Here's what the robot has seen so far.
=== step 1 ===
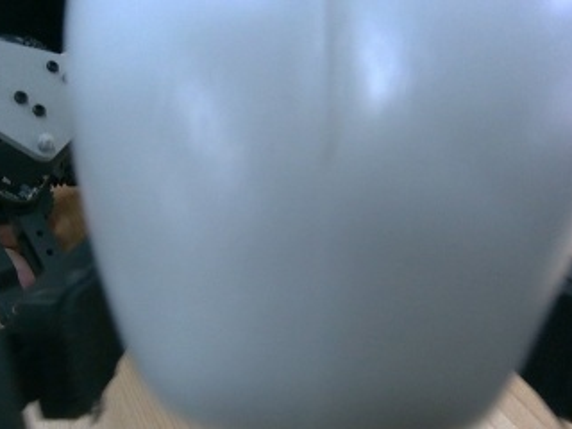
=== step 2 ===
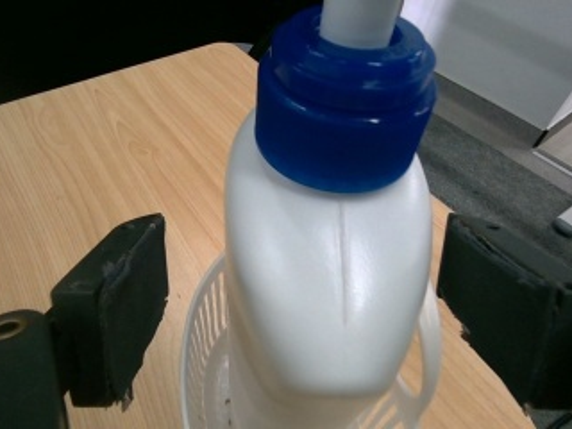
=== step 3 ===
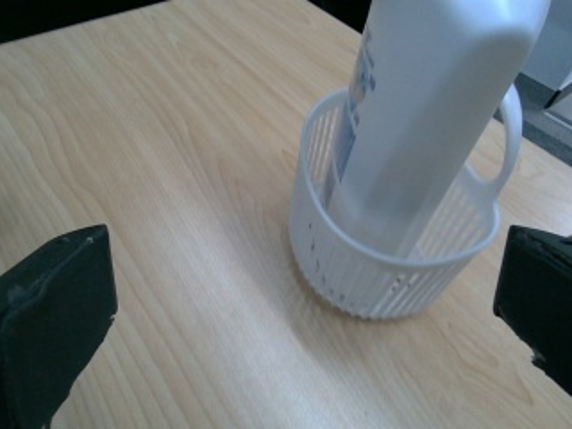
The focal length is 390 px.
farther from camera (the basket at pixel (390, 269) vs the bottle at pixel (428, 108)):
the basket
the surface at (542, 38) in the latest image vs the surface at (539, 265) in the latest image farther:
the surface at (542, 38) in the latest image
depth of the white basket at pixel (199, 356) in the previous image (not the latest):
19 cm
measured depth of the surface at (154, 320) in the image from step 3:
25 cm
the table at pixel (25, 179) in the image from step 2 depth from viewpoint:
36 cm
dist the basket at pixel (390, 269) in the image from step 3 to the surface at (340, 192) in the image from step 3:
5 cm
